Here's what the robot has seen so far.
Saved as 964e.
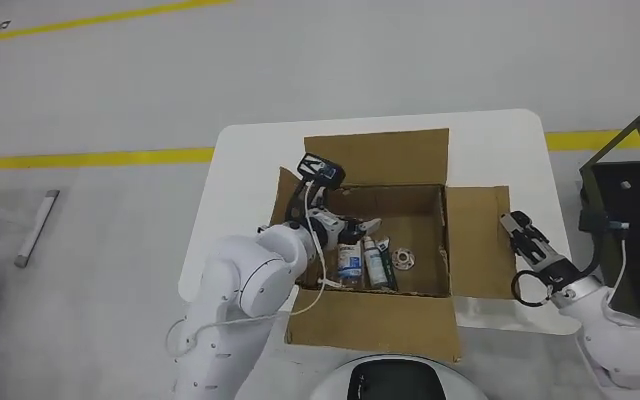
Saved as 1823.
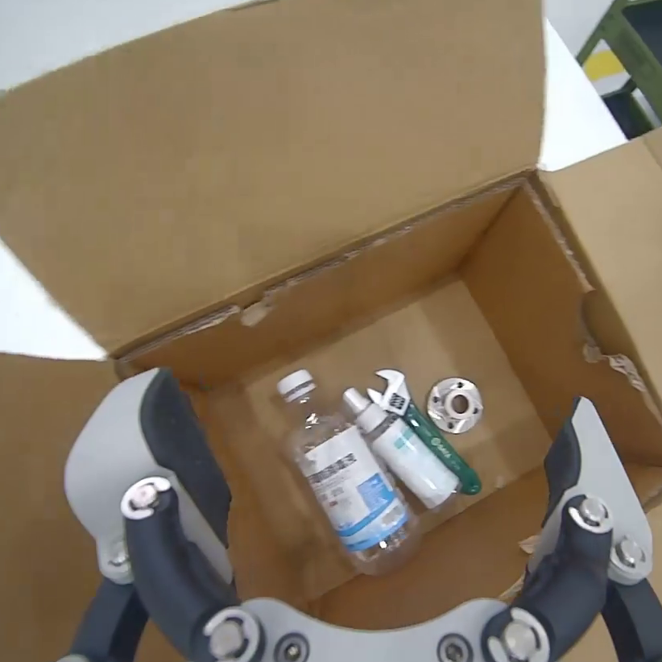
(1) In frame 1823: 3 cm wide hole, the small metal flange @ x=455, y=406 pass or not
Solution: No
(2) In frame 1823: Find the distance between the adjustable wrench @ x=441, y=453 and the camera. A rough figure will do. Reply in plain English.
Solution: The camera sees the adjustable wrench @ x=441, y=453 at a depth of 38 cm.
